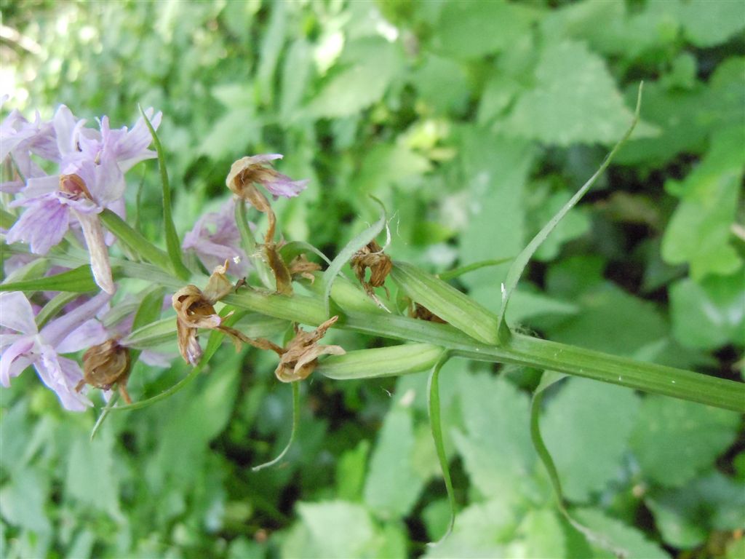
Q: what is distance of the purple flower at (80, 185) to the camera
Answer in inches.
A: Approximately 4in
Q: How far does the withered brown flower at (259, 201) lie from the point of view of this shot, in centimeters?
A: Approximately 10cm
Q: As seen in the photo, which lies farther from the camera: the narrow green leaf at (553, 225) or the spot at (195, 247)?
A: The spot at (195, 247)
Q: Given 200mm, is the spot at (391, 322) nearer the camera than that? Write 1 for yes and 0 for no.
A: 1
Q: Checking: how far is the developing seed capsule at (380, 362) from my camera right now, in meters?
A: Approximately 0.09m
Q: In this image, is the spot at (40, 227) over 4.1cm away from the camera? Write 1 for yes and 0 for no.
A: 1
